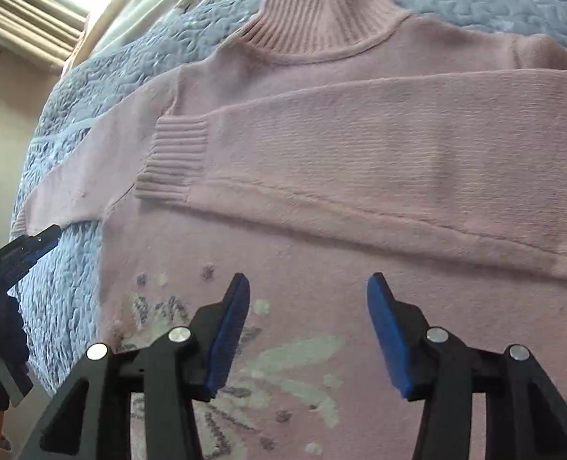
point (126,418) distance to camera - 6.1 centimetres
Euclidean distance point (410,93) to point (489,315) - 16.1 centimetres
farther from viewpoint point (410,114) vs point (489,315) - point (410,114)
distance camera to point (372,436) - 15.4 centimetres
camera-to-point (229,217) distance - 23.4 centimetres
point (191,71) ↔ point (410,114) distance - 24.1 centimetres
